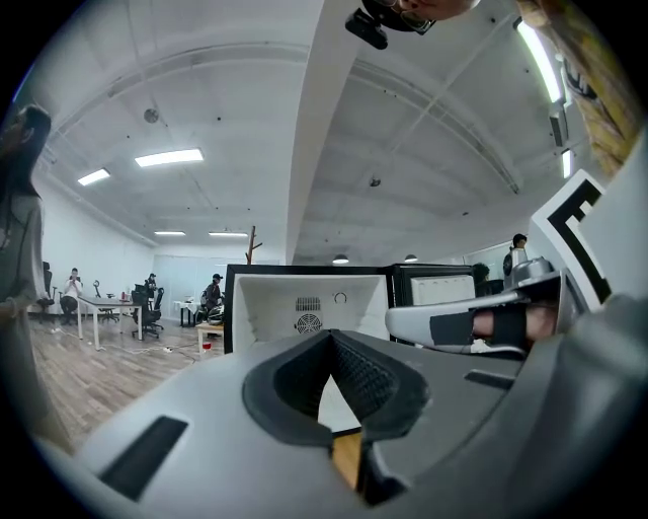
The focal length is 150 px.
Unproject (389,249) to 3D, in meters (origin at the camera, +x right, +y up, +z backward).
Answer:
(2.521, 0.314, -5.778)

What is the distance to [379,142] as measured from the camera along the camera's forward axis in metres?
2.122

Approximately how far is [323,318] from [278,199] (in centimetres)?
385.0

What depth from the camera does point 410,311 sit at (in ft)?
0.309

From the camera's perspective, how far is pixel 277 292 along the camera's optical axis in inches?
20.20

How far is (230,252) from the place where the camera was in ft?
15.627

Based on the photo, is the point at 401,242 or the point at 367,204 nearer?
the point at 367,204

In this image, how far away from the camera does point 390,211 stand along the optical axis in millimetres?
4025

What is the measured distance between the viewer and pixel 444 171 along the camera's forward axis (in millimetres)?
2525

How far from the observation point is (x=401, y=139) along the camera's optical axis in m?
2.004

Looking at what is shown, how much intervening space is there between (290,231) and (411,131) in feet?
8.423

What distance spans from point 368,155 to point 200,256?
18.877ft

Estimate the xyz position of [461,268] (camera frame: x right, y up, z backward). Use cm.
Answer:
(46.0, -3.5, -41.8)

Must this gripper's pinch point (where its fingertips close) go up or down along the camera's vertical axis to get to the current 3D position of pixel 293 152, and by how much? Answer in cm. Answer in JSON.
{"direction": "up", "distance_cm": 81.0}

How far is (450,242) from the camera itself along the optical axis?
16.956 feet

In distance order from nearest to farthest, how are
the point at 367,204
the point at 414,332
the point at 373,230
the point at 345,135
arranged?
the point at 414,332 < the point at 345,135 < the point at 367,204 < the point at 373,230

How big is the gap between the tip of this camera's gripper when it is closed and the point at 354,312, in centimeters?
45.7

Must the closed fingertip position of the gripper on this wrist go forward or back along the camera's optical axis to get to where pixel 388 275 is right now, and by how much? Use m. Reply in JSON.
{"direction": "forward", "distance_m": 0.276}

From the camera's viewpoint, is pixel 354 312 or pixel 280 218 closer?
pixel 354 312

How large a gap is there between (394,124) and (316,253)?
4751mm

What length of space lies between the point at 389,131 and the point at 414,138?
0.482 m

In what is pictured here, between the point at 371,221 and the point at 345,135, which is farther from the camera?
the point at 371,221

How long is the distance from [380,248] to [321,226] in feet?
8.352

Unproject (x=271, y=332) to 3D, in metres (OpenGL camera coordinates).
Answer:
(-0.179, -0.252, -0.465)

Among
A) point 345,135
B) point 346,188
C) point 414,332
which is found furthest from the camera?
point 346,188

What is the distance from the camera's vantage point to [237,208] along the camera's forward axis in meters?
3.900

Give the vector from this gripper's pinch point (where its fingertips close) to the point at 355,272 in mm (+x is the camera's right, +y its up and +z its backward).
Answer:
(67, 18, -262)
